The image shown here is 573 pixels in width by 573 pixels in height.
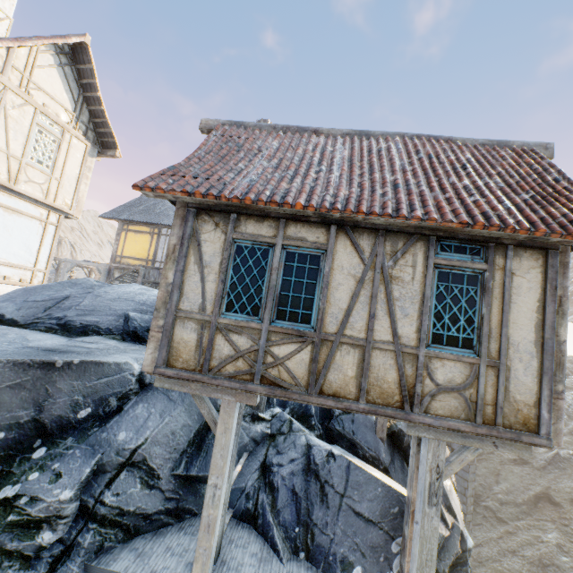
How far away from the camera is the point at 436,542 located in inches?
164

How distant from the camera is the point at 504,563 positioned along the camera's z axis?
13.9m

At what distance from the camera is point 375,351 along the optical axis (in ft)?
14.6

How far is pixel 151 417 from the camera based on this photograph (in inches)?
217

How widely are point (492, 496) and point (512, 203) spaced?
819 inches

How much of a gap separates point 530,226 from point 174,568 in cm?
766

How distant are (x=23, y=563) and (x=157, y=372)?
131 inches

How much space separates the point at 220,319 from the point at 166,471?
10.8 ft

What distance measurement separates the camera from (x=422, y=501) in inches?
169

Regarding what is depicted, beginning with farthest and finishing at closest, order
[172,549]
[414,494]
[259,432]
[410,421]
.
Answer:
[259,432] > [172,549] > [414,494] > [410,421]

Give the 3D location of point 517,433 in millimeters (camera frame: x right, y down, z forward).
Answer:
(3301, 2100, 4086)

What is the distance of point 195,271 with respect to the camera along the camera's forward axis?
4898mm

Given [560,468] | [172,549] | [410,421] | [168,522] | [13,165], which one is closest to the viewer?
[410,421]

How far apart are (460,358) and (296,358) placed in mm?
2468

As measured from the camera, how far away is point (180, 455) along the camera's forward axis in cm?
570

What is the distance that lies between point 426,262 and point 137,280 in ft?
50.4

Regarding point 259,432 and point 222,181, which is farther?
point 259,432

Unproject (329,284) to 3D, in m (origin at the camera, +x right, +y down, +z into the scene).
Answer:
(0.71, -0.04, 4.66)

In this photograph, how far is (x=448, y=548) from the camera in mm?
7281

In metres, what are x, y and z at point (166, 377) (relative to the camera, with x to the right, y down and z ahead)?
(-2.01, 1.53, 4.82)

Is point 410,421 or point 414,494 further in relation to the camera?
point 414,494

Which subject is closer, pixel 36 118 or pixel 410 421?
pixel 410 421

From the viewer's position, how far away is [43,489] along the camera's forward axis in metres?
4.36
